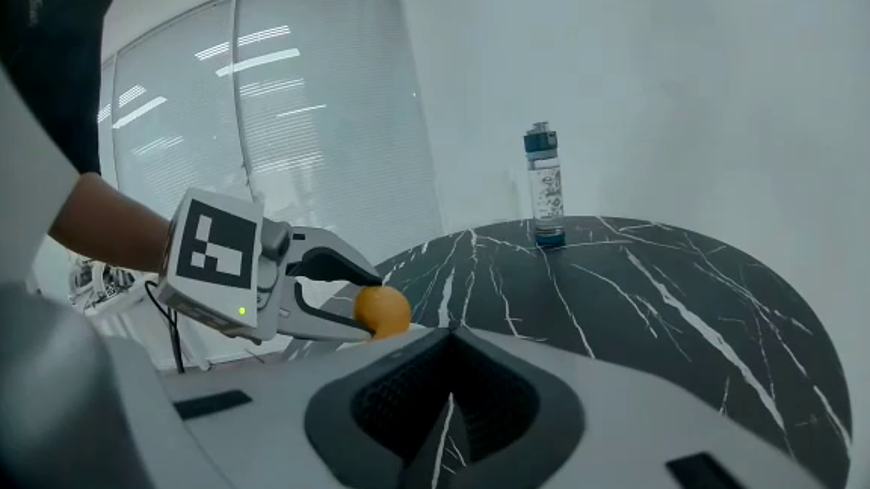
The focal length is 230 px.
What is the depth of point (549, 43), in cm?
66.9
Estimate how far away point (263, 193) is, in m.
1.080
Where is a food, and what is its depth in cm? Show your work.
Location: (381, 310)
Edges: (355, 312), (410, 312)
Apparent size = 410 - 355 = 55 px
True size ≈ 5.9 cm
Distance = focal length × true size / apparent size = 230 × 5.9 / 55 = 24.7 cm
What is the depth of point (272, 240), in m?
0.149
